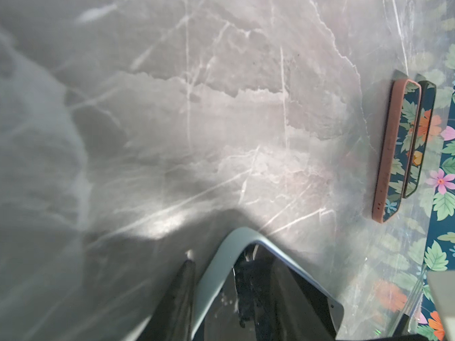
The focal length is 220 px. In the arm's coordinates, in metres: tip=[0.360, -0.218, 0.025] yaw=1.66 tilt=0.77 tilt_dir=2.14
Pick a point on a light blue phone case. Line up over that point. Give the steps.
Light blue phone case: at (222, 275)
Where the gripper would land: (223, 266)
Offset right in the picture ≈ -0.001 m
Offset up in the picture ≈ -0.003 m
Picture right, in the arm's axes = (cos(yaw), sin(yaw)) = (cos(1.66), sin(1.66)) = (-0.089, 0.996)
Picture up, in the arm's axes = (-sin(yaw), cos(yaw)) = (-0.996, -0.089)
Move = offset right · picture right + offset up · picture up = -0.001 · (-0.089, 0.996) + (-0.003) · (-0.996, -0.089) = (0.003, -0.001) m
Target = tip + move = (0.360, -0.218) + (0.003, -0.001) = (0.363, -0.219) m
Length of the move = √(0.003² + (-0.001)²) = 0.003 m
Lined up before moving (within 0.02 m)? 0.003 < 0.02, so yes
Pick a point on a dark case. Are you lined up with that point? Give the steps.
Dark case: at (421, 140)
Where the gripper would land: (223, 266)
Offset right in the picture ≈ 0.343 m
Offset up in the picture ≈ 0.028 m
Picture right, in the arm's axes = (cos(yaw), sin(yaw)) = (cos(1.66), sin(1.66)) = (-0.089, 0.996)
Picture up, in the arm's axes = (-sin(yaw), cos(yaw)) = (-0.996, -0.089)
Move = offset right · picture right + offset up · picture up = 0.343 · (-0.089, 0.996) + 0.028 · (-0.996, -0.089) = (-0.058, 0.339) m
Target = tip + move = (0.360, -0.218) + (-0.058, 0.339) = (0.302, 0.121) m
Length of the move = √((-0.058)² + 0.339²) = 0.344 m
Lined up (within 0.02 m)? 0.344 ≥ 0.02, so no
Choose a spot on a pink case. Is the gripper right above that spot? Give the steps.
Pink case: at (386, 151)
Where the gripper would land: (223, 266)
Offset right in the picture ≈ 0.221 m
Offset up in the picture ≈ 0.025 m
Picture right, in the arm's axes = (cos(yaw), sin(yaw)) = (cos(1.66), sin(1.66)) = (-0.089, 0.996)
Picture up, in the arm's axes = (-sin(yaw), cos(yaw)) = (-0.996, -0.089)
Move = offset right · picture right + offset up · picture up = 0.221 · (-0.089, 0.996) + 0.025 · (-0.996, -0.089) = (-0.045, 0.218) m
Target = tip + move = (0.360, -0.218) + (-0.045, 0.218) = (0.315, 0.000) m
Length of the move = √((-0.045)² + 0.218²) = 0.223 m
Lined up (within 0.02 m)? 0.223 ≥ 0.02, so no
